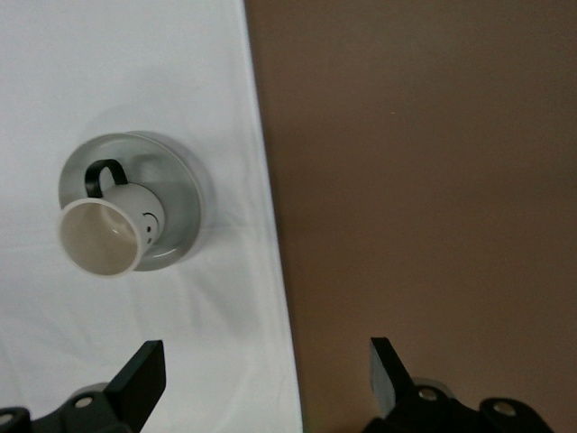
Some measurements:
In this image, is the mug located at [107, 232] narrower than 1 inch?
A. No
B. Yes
A
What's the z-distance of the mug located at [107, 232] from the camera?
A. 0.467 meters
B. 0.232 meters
A
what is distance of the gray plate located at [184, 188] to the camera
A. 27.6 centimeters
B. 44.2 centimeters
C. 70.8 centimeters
B
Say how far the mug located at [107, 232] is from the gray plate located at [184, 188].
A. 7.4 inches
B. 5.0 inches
B
